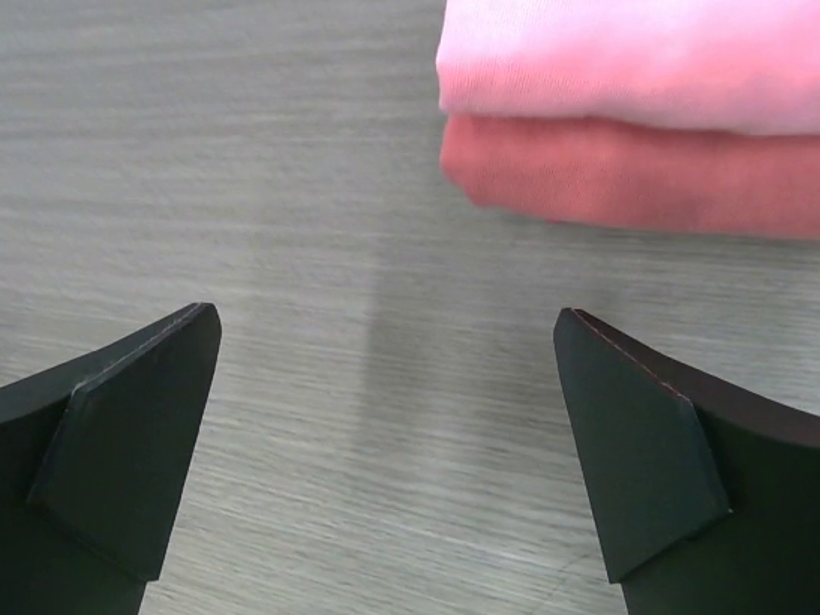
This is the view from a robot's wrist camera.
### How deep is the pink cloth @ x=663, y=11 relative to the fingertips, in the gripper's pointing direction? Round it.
Approximately 3 centimetres

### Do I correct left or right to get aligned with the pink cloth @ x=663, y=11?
Right

